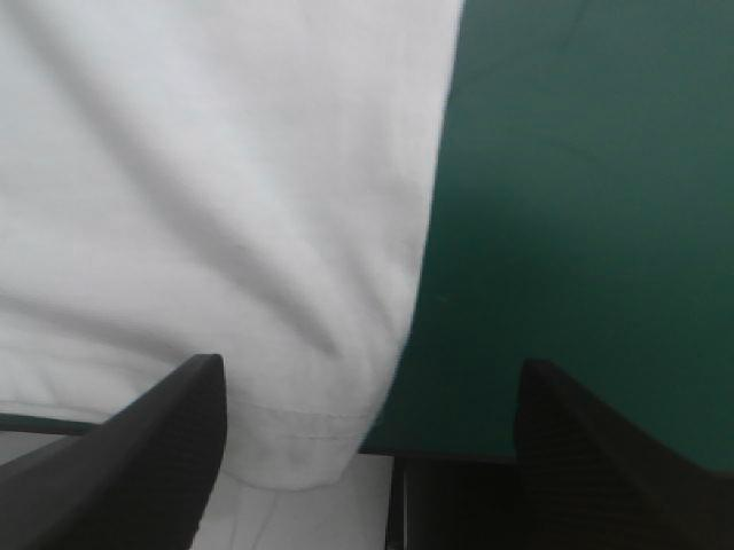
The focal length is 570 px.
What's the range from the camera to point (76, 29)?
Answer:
13.3 cm
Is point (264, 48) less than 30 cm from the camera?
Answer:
yes
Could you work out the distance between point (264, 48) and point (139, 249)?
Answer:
6.1 cm
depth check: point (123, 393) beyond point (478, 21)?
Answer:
yes
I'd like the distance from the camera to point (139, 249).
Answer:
15.0 cm
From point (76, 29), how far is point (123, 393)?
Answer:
9.8 cm
